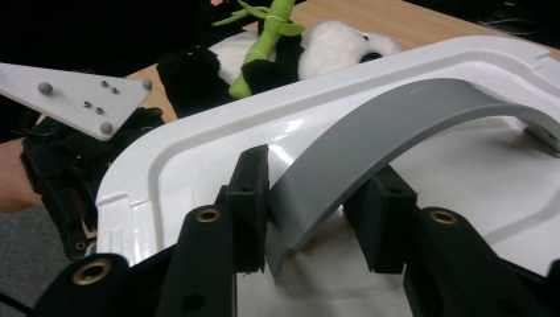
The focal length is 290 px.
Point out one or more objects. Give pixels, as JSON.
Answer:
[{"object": "grey handle", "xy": [396, 124]}]

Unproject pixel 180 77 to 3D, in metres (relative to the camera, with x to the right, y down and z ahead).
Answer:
(-0.073, -0.059, 0.210)

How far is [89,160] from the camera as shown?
8.02 inches

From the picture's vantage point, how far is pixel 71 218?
7.16 inches

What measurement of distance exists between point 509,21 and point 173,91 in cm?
211.1

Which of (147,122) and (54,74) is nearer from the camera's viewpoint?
(54,74)

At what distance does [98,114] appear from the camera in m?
0.172

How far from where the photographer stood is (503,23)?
64.18 inches

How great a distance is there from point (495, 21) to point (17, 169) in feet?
7.175

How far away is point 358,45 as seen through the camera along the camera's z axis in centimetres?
23.7

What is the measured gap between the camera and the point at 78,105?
0.547 ft

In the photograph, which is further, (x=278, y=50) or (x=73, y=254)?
(x=278, y=50)

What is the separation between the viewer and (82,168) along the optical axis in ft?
0.655

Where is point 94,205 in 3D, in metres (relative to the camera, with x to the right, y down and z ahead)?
(-0.127, 0.032, 0.195)

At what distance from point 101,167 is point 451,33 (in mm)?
489

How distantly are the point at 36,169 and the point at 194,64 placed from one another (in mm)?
124

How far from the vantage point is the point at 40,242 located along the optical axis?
38.10 inches

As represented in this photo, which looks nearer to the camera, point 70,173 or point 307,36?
point 70,173
